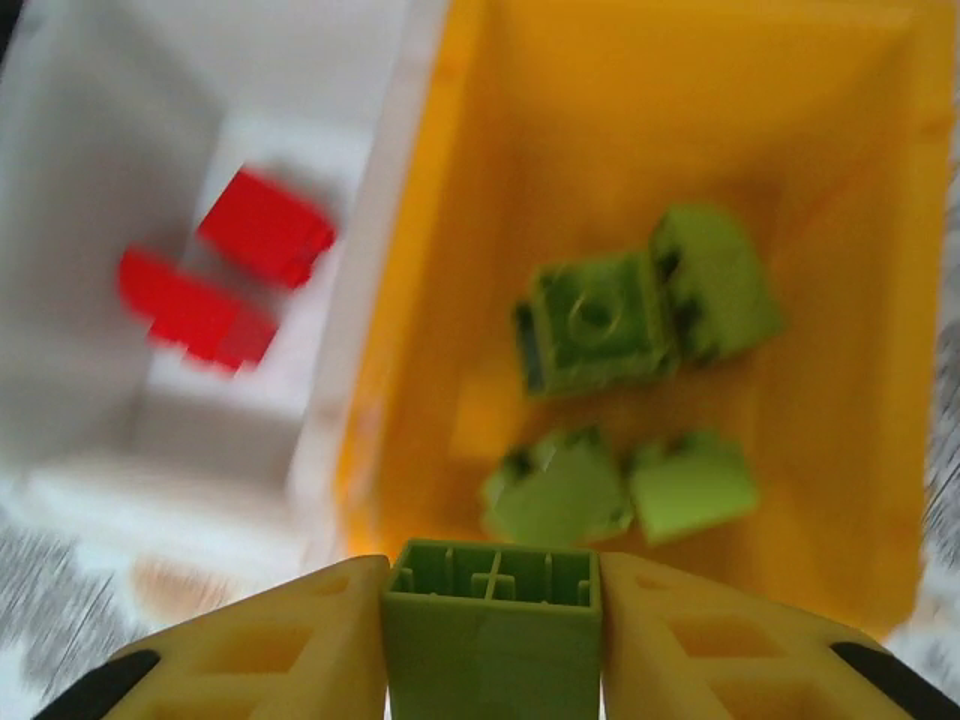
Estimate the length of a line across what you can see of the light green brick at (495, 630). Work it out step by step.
Actual span ≈ 3.0 cm
Edge pixels: (383, 630), (603, 630)
Apparent span = 603 − 383 = 220 px
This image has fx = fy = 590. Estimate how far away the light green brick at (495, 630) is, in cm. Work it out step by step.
Depth = focal length × actual span ÷ apparent span = 590 × 3.0 ÷ 220 = 8.0 cm
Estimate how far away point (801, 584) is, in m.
0.138
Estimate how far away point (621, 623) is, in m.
0.073
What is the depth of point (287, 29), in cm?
17.7
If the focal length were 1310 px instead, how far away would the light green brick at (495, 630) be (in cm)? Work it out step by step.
Depth = focal length × actual span ÷ apparent span = 1310 × 3.0 ÷ 220 = 17.9 cm
